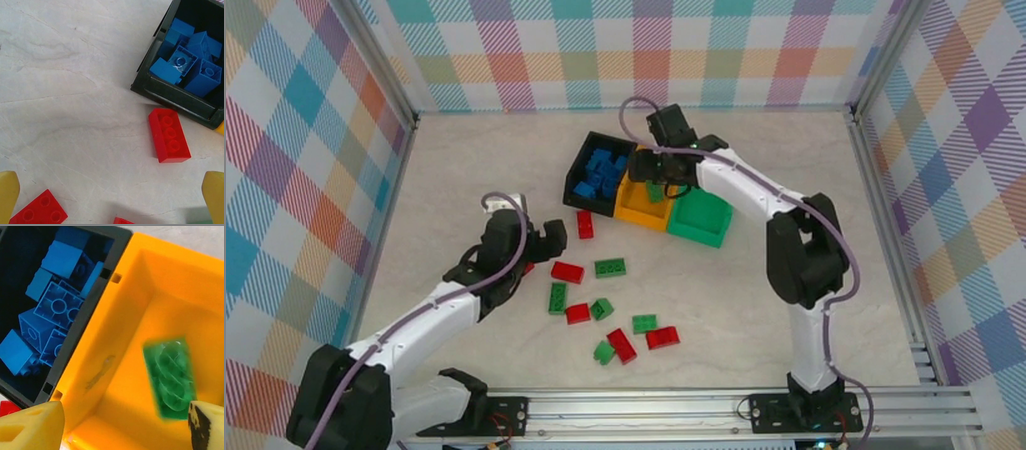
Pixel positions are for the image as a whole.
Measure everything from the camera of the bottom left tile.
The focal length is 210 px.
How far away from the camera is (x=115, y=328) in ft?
0.521

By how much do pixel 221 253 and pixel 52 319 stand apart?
6.71 inches

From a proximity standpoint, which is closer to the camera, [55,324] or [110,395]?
[55,324]

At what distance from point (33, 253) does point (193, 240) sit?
0.532 ft

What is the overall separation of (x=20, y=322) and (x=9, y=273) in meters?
0.047

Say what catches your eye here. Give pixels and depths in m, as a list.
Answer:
- motion-blurred green lego (171, 377): 0.157 m
- black bin (88, 317): 0.143 m
- orange bin (110, 365): 0.185 m

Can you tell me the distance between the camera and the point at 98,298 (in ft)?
0.466

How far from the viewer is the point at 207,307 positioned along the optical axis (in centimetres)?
17.9

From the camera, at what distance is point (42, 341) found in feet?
0.640

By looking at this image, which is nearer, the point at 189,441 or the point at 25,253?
the point at 189,441

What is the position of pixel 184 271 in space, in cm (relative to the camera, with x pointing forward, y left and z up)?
(13.4, -4.8, 4.4)

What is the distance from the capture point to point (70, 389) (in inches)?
5.61

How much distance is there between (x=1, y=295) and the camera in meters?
0.205

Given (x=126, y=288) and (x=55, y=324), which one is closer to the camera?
(x=126, y=288)

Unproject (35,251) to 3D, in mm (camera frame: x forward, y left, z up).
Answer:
(212, 77, 88)

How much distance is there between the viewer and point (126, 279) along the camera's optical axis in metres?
0.139

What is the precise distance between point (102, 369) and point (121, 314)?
0.164ft

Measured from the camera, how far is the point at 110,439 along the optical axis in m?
0.185
